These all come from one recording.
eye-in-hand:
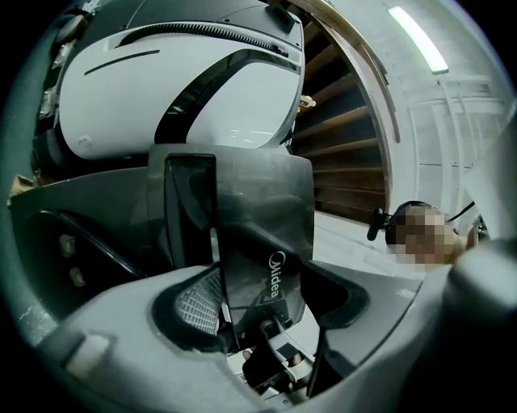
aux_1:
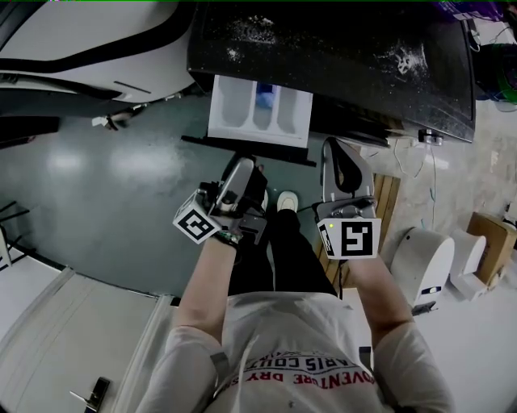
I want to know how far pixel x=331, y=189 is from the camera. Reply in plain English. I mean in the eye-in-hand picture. Approximately 5.5 ft.
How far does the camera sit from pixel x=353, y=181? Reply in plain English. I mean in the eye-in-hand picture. Looks like 4.0 ft.
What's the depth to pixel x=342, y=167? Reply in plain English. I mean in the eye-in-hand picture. I'd estimate 3.9 ft.
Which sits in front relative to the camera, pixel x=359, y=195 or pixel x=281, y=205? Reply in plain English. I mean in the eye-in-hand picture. Pixel x=281, y=205 sits closer.
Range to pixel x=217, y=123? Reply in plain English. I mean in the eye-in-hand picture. 1.0 ft.
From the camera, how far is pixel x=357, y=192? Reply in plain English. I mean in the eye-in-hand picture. Depth: 4.3 ft.
